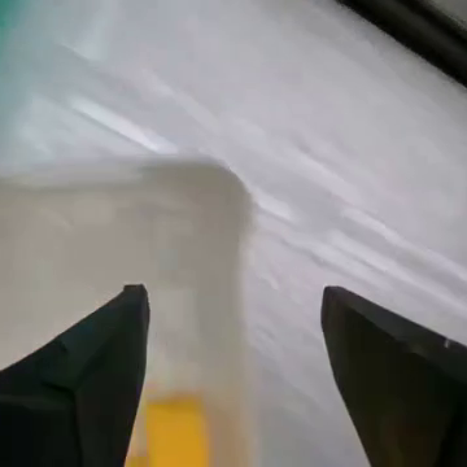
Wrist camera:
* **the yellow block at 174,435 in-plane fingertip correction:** left 2.3 centimeters and down 13.9 centimeters
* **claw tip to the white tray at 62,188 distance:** 15.9 centimeters
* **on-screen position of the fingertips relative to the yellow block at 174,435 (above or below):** above
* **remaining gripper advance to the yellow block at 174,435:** 9.1 centimeters
